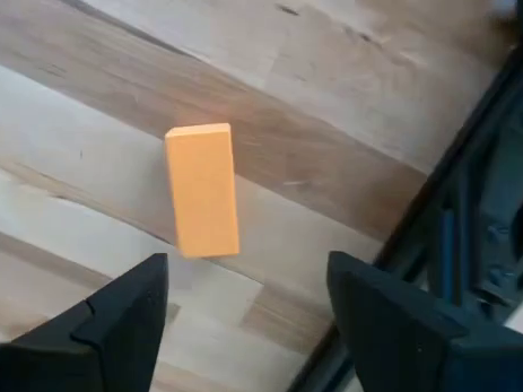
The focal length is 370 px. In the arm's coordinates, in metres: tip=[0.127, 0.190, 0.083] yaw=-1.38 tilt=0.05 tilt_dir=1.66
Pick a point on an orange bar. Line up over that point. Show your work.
Orange bar: at (201, 189)
Where the gripper would land: (245, 177)
Error right in the picture ≈ -0.021 m
Error up in the picture ≈ 0.003 m
Picture right, in the arm's axes = (cos(yaw), sin(yaw)) = (cos(-1.38), sin(-1.38)) = (0.190, -0.982)
Picture up, in the arm's axes = (-sin(yaw), cos(yaw)) = (0.982, 0.190)
Move = error right · picture right + error up · picture up = -0.021 · (0.190, -0.982) + 0.003 · (0.982, 0.190) = (-0.001, 0.021) m
Target = tip + move = (0.127, 0.190) + (-0.001, 0.021) = (0.126, 0.211) m
Length of the move = √((-0.001)² + 0.021²) = 0.021 m
Lined up before the move (within 0.02 m)? 0.021 ≥ 0.02, so no
